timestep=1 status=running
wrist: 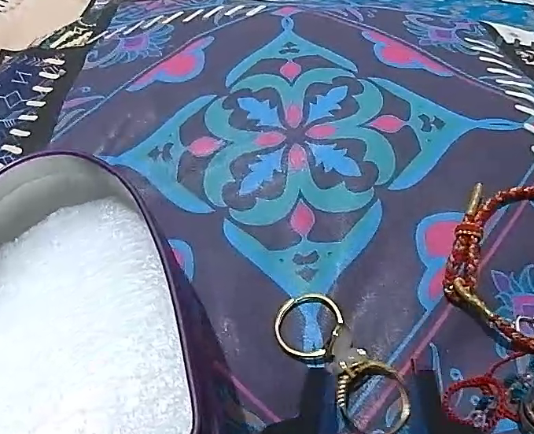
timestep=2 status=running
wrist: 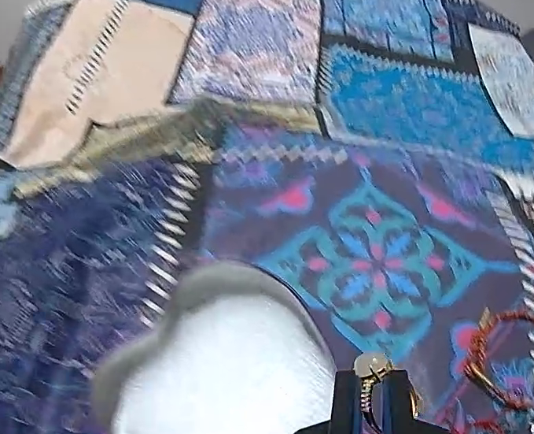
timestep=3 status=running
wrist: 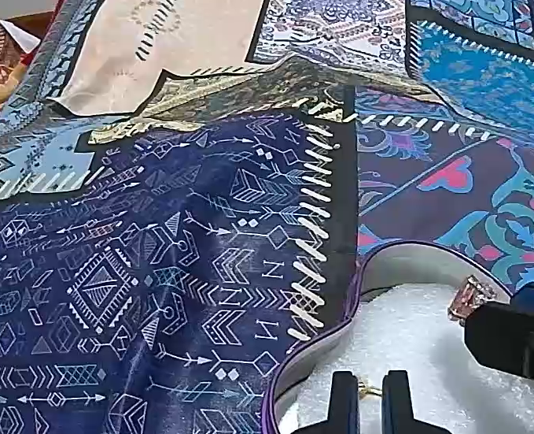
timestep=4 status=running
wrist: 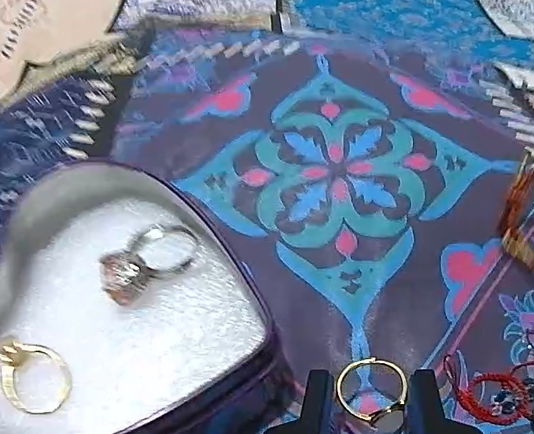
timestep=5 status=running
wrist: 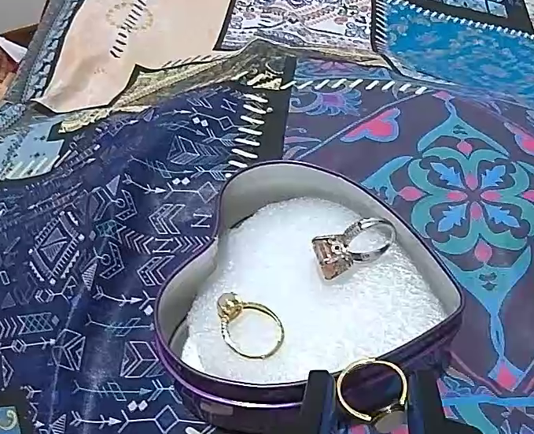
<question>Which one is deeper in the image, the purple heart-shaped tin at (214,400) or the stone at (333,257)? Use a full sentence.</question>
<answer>From the camera's viewpoint, the farther of the stone at (333,257) and the purple heart-shaped tin at (214,400) is the stone.</answer>
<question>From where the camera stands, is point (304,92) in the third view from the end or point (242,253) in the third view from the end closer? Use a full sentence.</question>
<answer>Looking at point (304,92) in the third view from the end and point (242,253) in the third view from the end, what sits nearer the lens is point (242,253) in the third view from the end.</answer>
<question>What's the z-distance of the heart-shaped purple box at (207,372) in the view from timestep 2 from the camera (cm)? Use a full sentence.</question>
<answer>The distance between the camera and the heart-shaped purple box at (207,372) in the view from timestep 2 comes out to 18.2 cm.</answer>
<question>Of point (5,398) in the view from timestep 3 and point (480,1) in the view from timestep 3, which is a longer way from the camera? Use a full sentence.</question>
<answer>Of point (5,398) in the view from timestep 3 and point (480,1) in the view from timestep 3, the more distant from the viewpoint is point (480,1) in the view from timestep 3.</answer>
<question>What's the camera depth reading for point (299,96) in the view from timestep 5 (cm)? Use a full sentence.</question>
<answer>The depth of point (299,96) in the view from timestep 5 is 26.9 cm.</answer>
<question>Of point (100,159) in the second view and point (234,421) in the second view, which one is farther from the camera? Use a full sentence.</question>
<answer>Of point (234,421) in the second view and point (100,159) in the second view, the more remote from the camera is point (100,159) in the second view.</answer>
